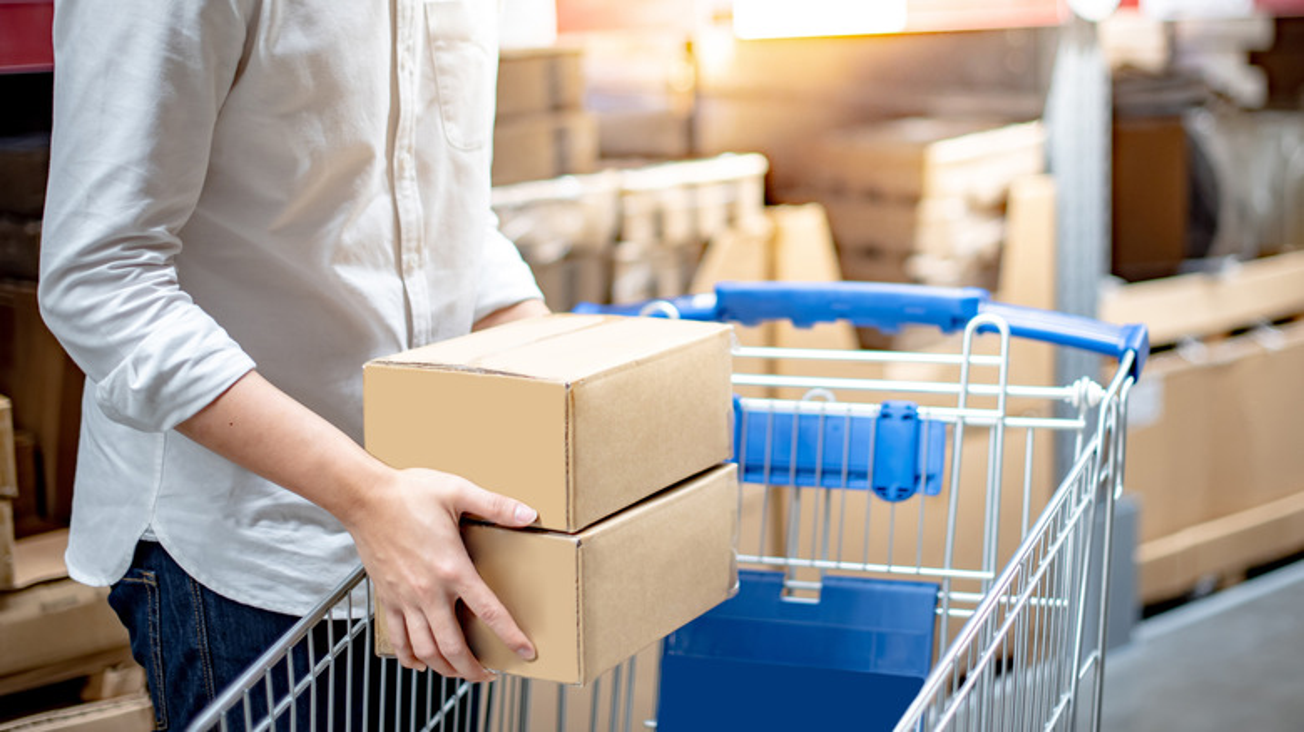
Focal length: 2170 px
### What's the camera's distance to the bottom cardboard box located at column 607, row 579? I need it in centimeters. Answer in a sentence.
Measured from the camera, the bottom cardboard box located at column 607, row 579 is 144 centimetres away.

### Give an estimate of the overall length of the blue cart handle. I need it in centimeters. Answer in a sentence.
Lengthwise, the blue cart handle comes in at around 50 centimetres.

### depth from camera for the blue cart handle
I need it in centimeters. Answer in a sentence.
Looking through the camera, the blue cart handle is about 191 centimetres away.

